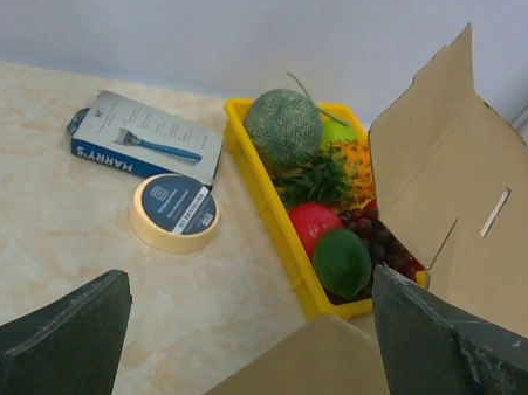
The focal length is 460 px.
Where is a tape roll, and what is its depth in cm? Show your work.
Pixel: (173, 213)
Edge pixels: (133, 201), (216, 226)
Size in pixels = √((216 − 133)² + (226 − 201)²) = 87 px
True size ≈ 10.5 cm
Depth = focal length × true size / size in pixels = 460 × 10.5 / 87 = 55.5 cm
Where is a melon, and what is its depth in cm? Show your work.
Pixel: (282, 119)
Edge pixels: (268, 91), (304, 162)
Size in pixels = √((304 − 268)² + (162 − 91)²) = 80 px
True size ≈ 11.4 cm
Depth = focal length × true size / size in pixels = 460 × 11.4 / 80 = 65.5 cm
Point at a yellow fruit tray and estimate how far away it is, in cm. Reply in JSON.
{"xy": [316, 304], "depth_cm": 52.7}
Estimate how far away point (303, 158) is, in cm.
66.0
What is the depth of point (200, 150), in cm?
65.1
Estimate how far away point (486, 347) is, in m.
0.081
